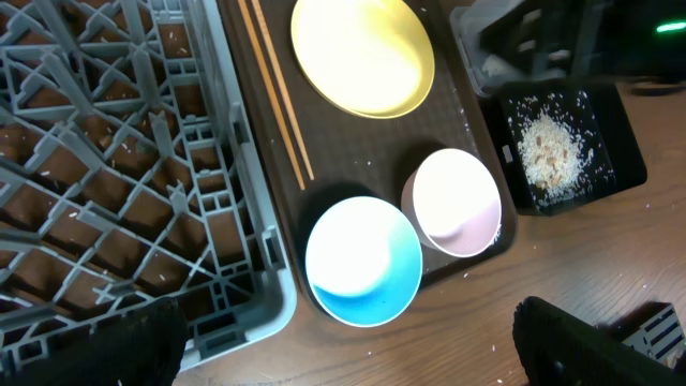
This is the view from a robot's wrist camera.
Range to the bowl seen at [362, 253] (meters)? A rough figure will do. The depth of the bowl seen at [362, 253] is 0.37 m.
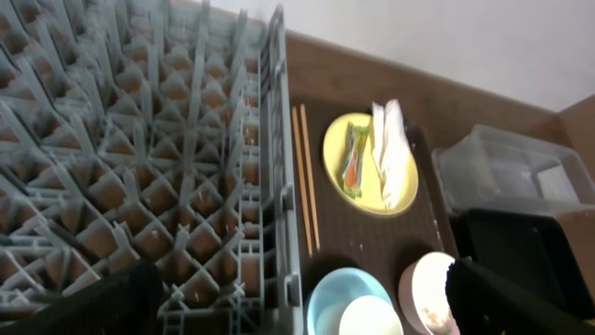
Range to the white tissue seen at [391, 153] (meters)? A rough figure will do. The depth of the white tissue seen at [391, 153] is 0.52 m.
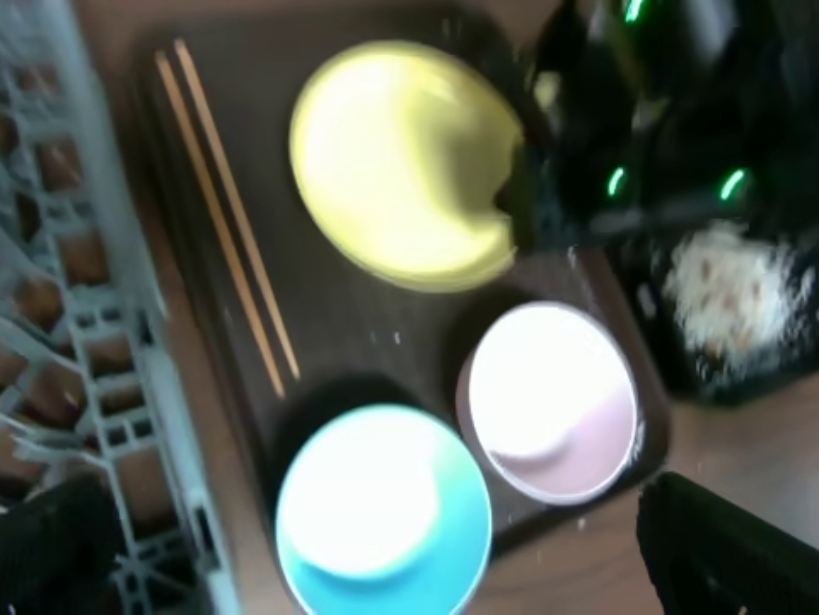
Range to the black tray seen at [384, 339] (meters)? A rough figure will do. The depth of the black tray seen at [384, 339] is 0.37 m.
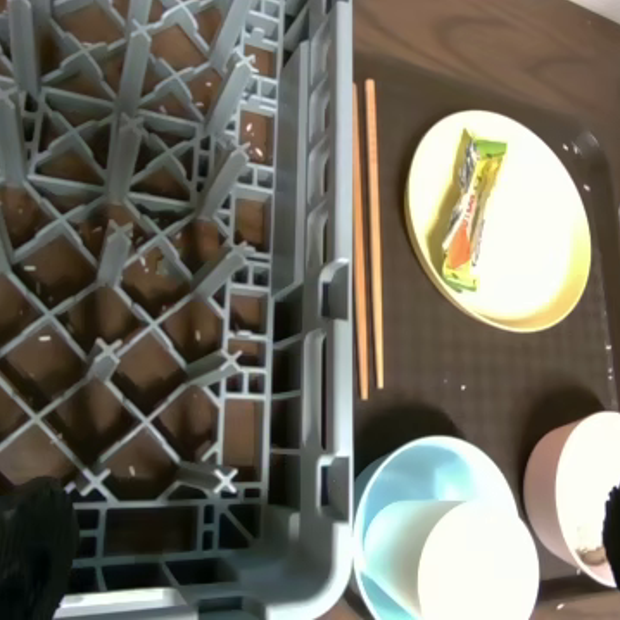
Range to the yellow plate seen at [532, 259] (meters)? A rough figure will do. The depth of the yellow plate seen at [532, 259] is 0.47 m.
